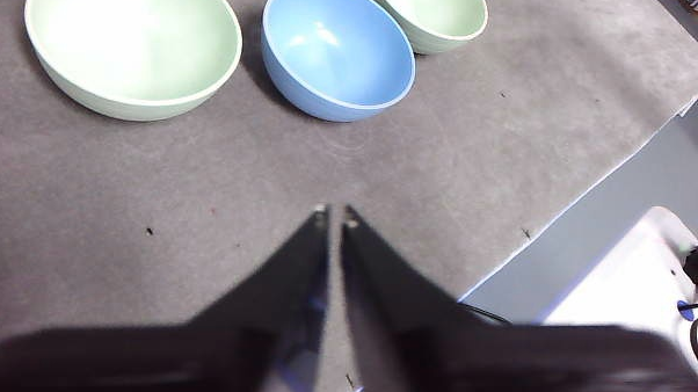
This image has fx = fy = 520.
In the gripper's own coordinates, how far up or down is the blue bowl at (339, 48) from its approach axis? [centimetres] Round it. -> down 4 cm
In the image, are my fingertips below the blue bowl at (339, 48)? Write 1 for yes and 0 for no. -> 1
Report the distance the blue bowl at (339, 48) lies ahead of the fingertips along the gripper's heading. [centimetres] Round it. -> roughly 37 cm
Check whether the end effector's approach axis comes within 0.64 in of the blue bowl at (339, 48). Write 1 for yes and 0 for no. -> 0
